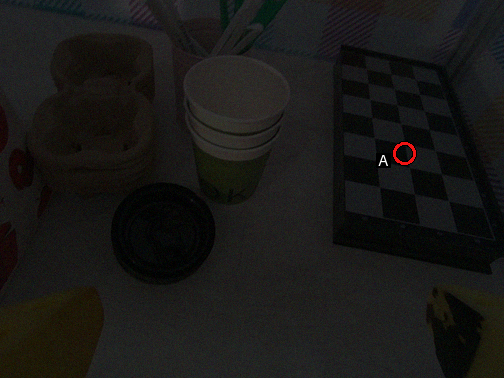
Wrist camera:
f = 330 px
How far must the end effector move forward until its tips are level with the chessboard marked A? That'd be 12.2 inches.
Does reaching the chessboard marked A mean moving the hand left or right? That's right.
